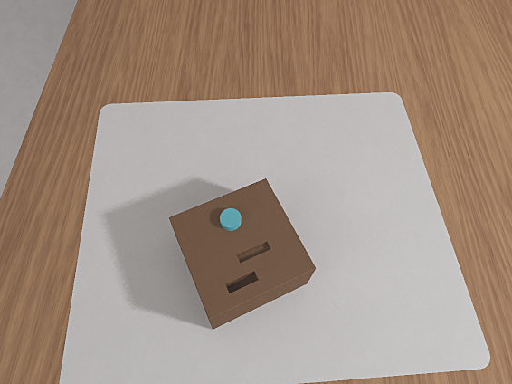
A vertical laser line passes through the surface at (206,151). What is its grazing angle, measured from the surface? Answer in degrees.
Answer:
90°
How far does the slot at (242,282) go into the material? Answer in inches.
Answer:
0.4 in
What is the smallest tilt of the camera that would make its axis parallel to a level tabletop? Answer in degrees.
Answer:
63°
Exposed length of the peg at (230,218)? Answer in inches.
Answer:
0.3 in
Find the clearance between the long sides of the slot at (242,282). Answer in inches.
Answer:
0.3 in
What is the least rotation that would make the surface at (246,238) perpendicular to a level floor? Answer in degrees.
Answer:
90°
